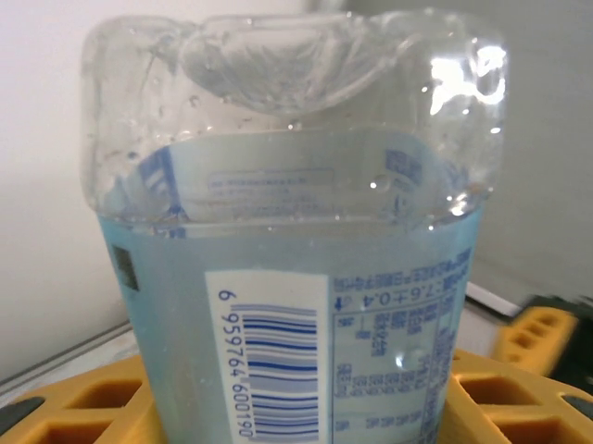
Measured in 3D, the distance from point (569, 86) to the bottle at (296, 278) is 762 millimeters.
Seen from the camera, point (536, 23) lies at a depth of 612 millimeters.
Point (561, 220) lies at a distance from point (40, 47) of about 845 millimeters.
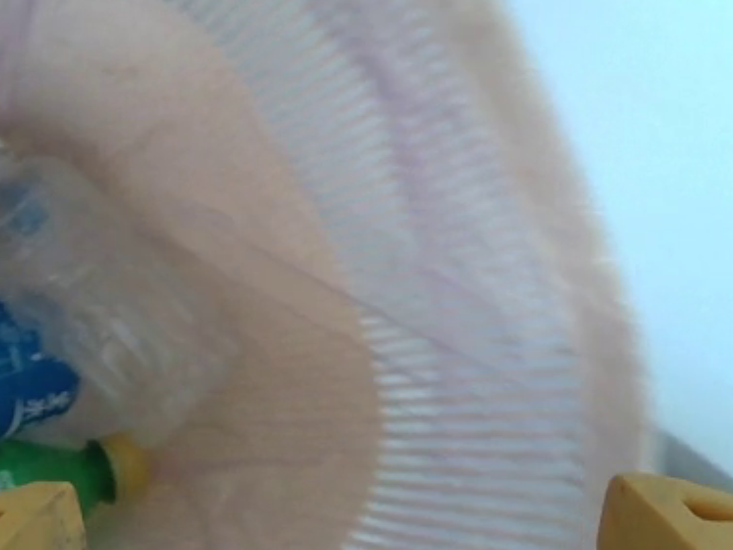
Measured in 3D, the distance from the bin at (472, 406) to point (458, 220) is 59 millimeters.
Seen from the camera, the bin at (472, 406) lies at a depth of 249 millimeters.
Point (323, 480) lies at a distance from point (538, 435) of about 97 millimeters.
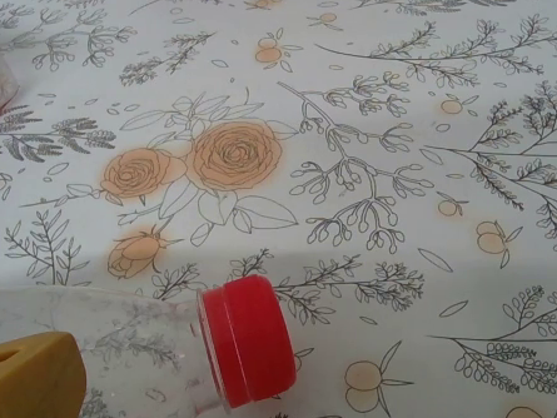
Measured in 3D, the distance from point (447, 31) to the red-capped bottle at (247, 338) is 193 millimeters.
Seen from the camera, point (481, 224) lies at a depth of 175 millimeters.
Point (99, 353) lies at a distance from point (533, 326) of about 139 millimeters.
